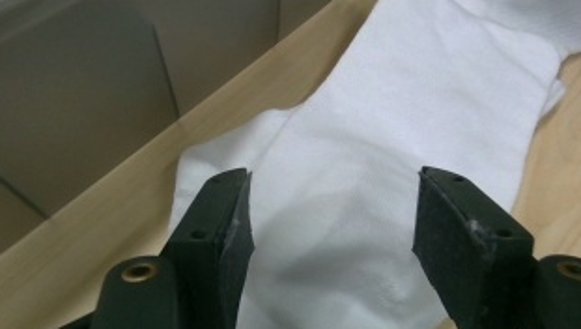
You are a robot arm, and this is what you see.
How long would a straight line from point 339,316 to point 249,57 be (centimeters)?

11.3cm

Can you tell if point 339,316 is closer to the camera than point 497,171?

Yes

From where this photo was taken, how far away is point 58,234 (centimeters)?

13.8cm

